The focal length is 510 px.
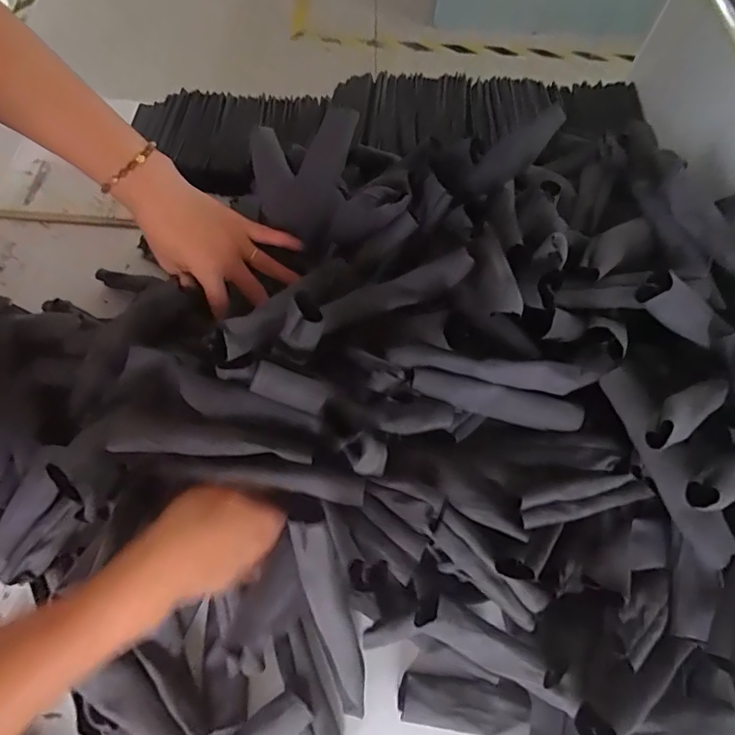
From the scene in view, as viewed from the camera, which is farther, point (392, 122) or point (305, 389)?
point (392, 122)

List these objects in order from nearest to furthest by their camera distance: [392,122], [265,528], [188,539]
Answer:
[188,539]
[265,528]
[392,122]

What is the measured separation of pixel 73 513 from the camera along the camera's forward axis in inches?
18.08

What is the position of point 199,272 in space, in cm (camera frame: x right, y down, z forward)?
(-15.4, -8.8, 46.8)

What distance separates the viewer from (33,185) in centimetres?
69.8

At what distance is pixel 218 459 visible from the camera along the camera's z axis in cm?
37.1

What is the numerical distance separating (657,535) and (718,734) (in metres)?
0.132

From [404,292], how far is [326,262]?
3.44 inches

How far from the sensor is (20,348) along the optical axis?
0.499 meters

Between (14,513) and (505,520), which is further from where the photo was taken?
(14,513)

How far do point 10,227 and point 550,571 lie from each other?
29.14 inches

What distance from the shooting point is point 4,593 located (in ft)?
1.611

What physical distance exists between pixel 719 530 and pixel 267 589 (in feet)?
1.051

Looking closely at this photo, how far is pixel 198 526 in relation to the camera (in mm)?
349

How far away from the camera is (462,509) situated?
397 mm

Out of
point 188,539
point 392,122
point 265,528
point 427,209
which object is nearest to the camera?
point 188,539

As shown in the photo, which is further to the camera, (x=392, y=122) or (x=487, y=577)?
(x=392, y=122)

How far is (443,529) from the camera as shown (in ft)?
1.308

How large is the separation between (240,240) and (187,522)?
258 millimetres

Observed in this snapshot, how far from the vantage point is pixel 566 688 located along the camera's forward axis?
381mm

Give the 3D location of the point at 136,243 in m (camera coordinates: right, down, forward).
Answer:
(-0.301, -0.162, 0.661)

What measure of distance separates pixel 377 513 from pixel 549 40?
243.7cm

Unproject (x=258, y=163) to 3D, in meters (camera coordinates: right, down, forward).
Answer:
(-0.118, -0.221, 0.542)
